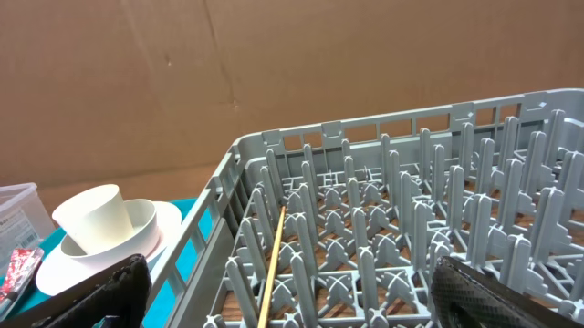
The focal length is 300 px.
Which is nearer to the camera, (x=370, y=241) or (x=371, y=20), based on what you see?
(x=370, y=241)

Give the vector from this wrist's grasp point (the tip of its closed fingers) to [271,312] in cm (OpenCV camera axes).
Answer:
(-1.6, 10.5, 17.9)

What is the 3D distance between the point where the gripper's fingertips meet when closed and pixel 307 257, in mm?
215

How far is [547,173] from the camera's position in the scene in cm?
35.9

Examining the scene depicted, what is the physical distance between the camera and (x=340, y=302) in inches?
11.00

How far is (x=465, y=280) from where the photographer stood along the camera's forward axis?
7.7cm

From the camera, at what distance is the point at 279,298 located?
278 mm

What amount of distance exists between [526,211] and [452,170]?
4.04 inches

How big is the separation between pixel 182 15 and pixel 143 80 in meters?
0.152

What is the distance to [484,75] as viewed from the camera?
0.540 m

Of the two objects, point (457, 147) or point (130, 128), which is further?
point (130, 128)

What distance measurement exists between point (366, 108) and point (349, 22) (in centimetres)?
16.2

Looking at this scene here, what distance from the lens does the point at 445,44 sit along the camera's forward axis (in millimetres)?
521

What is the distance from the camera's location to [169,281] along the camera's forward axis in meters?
0.246

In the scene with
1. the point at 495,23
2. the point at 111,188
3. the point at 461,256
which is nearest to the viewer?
the point at 461,256

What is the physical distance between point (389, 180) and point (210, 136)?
1.268 feet

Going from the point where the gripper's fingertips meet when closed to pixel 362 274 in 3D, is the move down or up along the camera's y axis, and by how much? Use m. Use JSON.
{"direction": "down", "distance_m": 0.054}

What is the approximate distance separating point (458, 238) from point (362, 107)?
0.327 m

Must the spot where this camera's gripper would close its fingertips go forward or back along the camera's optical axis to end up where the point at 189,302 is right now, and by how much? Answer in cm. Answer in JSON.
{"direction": "forward", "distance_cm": 15.8}

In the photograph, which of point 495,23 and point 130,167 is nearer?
point 495,23

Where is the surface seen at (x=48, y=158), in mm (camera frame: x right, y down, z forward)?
(-563, -11, 686)

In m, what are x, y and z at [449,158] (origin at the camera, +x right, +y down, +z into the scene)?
(0.244, -0.006, 0.450)

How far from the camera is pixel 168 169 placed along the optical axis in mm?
678

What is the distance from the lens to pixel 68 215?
0.361 m

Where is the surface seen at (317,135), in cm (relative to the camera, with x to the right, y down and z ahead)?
(4.6, -4.6, 49.2)

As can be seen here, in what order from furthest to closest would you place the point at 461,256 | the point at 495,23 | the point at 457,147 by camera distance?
the point at 495,23, the point at 457,147, the point at 461,256

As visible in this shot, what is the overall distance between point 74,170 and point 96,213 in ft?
1.443
